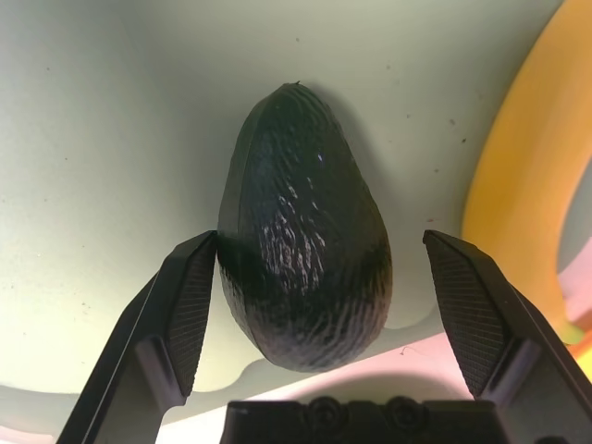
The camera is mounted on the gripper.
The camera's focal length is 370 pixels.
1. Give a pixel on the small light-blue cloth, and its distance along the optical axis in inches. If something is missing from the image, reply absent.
absent
2. Which is nearer to us in this shot, point <246, 243> or point <562, 414>?
Point <562, 414>.
